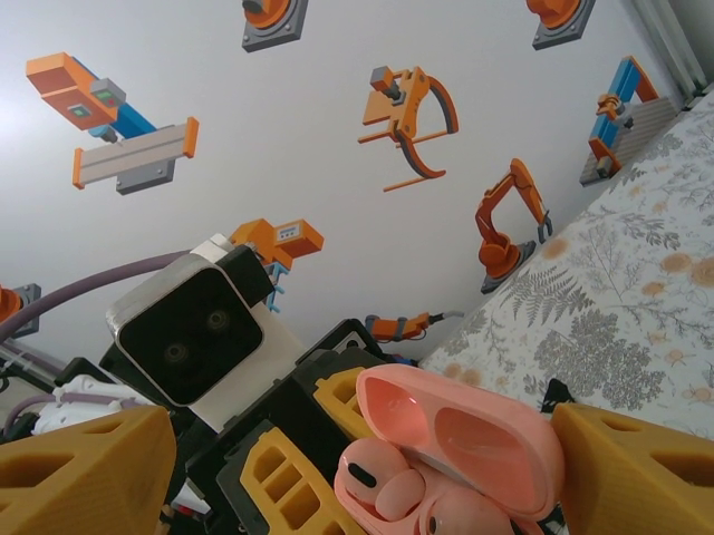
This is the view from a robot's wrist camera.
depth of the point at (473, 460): 94 mm
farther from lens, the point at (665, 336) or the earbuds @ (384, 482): the point at (665, 336)
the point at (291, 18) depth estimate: 581 mm
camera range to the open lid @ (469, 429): 95 mm
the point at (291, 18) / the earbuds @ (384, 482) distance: 619 mm
